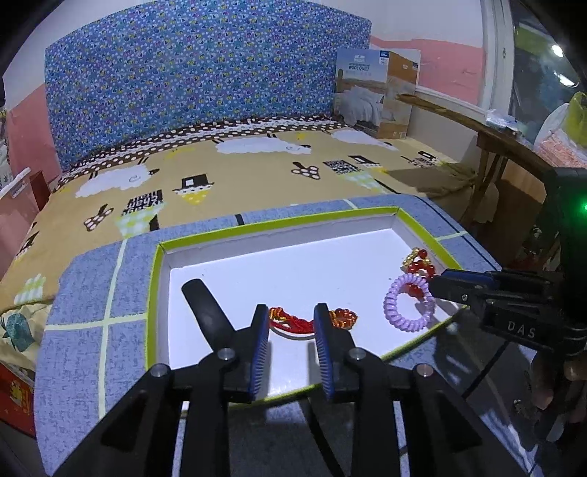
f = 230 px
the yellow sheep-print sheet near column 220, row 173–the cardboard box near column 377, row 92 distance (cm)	93
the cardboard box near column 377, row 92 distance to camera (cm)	88
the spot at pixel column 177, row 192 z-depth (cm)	47
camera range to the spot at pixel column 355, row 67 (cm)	90
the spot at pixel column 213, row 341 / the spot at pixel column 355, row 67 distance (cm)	139
